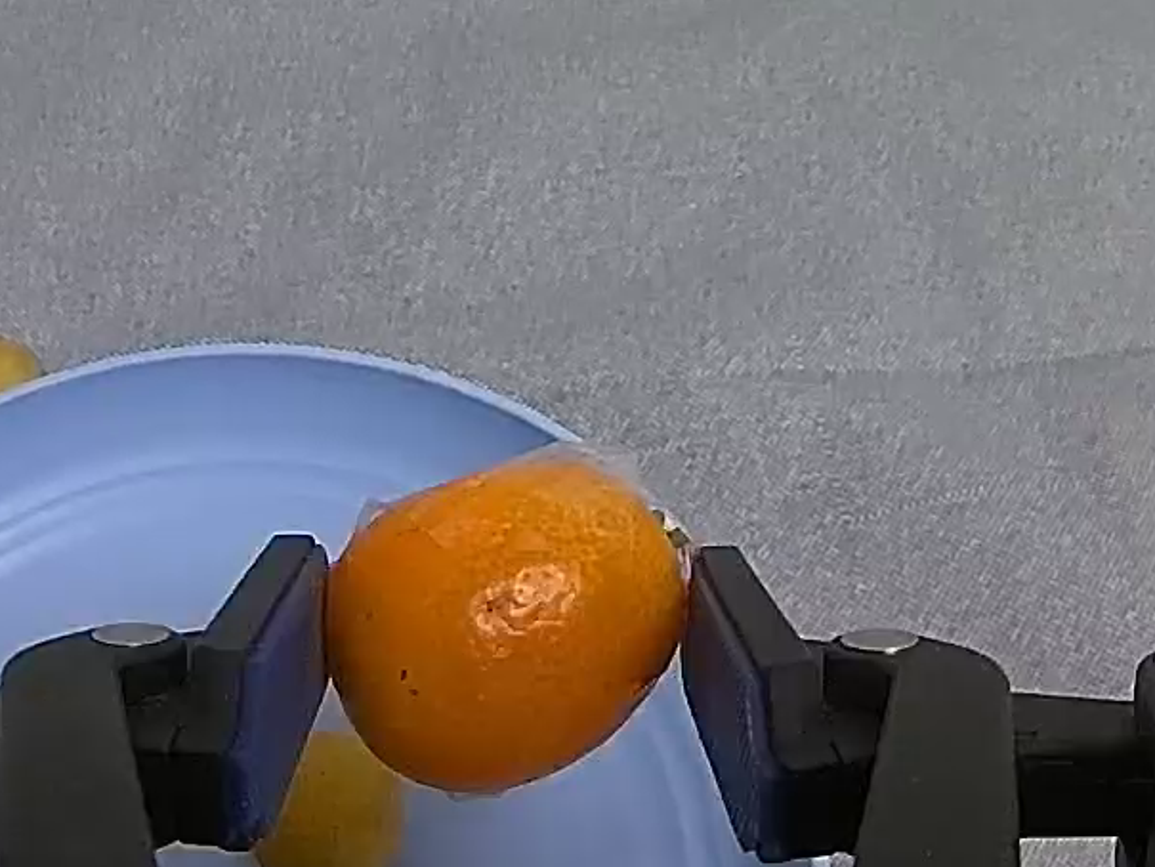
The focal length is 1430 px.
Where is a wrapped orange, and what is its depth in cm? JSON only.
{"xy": [506, 627], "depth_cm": 12.7}
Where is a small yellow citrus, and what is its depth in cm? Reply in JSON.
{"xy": [335, 818], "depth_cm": 20.9}
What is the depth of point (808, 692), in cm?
10.1
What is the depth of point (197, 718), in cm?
9.6
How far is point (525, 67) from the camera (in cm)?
35.7
